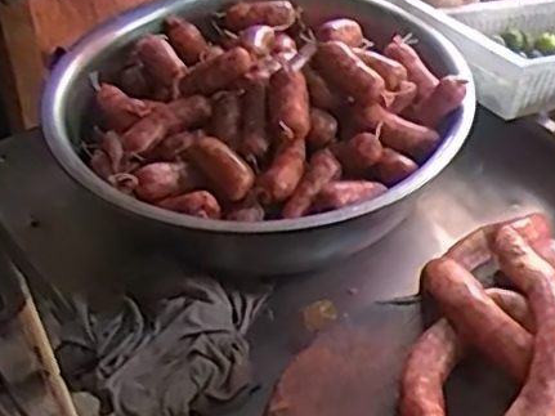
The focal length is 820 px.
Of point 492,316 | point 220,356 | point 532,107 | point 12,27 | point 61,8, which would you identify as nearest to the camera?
point 492,316

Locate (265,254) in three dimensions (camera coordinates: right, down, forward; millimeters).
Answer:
(-9, 38, 677)

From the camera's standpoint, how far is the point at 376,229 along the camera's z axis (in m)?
0.697

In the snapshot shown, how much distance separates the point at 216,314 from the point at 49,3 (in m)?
0.862

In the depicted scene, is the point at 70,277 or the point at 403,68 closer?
the point at 403,68

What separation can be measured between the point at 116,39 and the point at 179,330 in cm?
32.5

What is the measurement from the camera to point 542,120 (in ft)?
2.672

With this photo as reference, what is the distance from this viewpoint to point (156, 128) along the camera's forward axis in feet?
2.272

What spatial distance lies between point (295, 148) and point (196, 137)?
8.4 cm

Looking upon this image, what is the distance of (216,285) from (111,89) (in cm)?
23.3

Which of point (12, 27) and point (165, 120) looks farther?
point (12, 27)

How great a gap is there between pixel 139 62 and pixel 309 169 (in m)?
0.264

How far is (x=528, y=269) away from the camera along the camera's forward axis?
1.777 feet

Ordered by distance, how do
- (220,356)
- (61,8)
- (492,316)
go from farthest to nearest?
1. (61,8)
2. (220,356)
3. (492,316)

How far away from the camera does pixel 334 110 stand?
0.713 m

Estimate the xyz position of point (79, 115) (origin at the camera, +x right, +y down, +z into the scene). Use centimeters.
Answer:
(-18.6, -8.8, 78.4)

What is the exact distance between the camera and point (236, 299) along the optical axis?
2.272ft

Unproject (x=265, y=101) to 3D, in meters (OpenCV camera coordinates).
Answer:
(-0.010, -0.089, 0.680)

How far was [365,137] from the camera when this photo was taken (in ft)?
2.178

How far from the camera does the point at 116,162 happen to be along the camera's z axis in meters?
0.717

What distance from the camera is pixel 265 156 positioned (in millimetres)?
685

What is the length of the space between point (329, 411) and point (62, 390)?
0.754 m

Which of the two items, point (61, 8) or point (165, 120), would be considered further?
point (61, 8)
